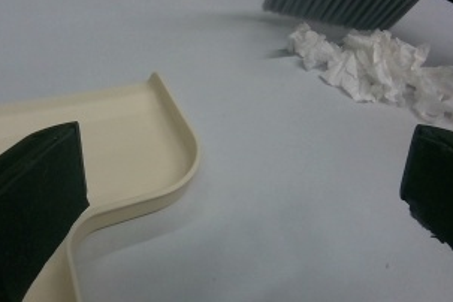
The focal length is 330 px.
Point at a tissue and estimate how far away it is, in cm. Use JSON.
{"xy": [371, 66], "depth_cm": 28.6}
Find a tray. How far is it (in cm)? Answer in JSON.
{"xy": [141, 147], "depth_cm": 19.5}
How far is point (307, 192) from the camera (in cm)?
19.5
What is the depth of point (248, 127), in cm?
22.6
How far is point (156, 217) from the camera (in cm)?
16.4
